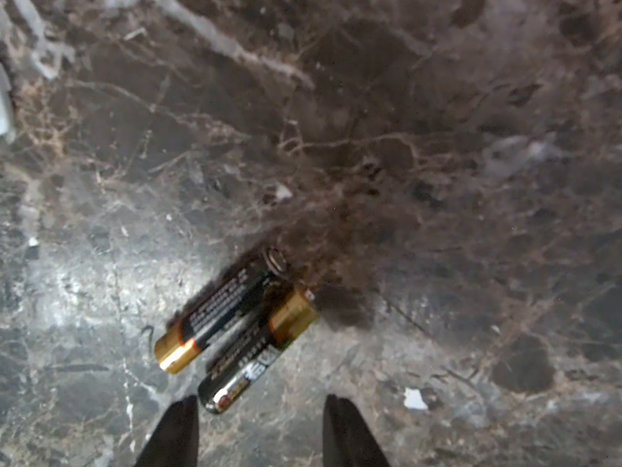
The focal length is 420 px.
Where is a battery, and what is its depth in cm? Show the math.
Pixel: (227, 301)
Opposite edges: (158, 361), (282, 254)
Span in the image = sqrt((282 - 158)^2 + (361 - 254)^2) = 164 px
Real span ≈ 4.3 cm
Depth = focal length * real span / span in the image = 420 * 4.3 / 164 = 11.0 cm
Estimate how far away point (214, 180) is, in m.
0.109
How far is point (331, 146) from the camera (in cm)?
10.4
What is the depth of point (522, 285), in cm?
10.8
